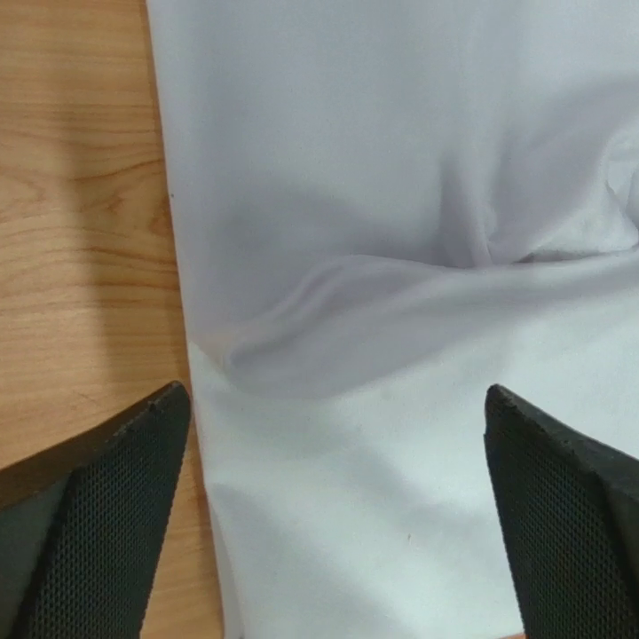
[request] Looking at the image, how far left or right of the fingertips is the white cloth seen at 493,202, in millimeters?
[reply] Right: 54 mm
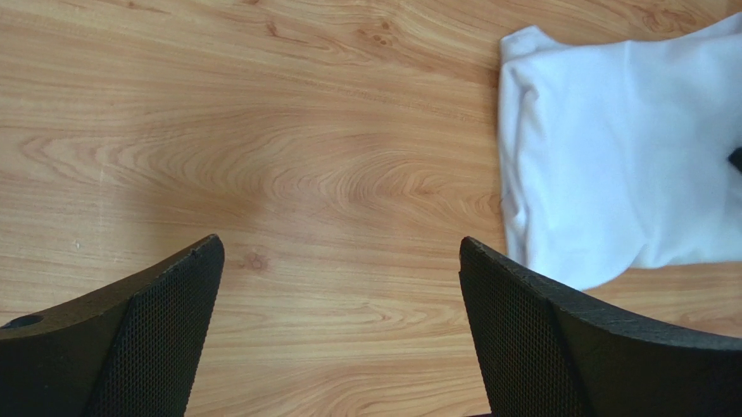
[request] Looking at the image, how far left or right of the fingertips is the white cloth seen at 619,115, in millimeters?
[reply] Right: 246 mm
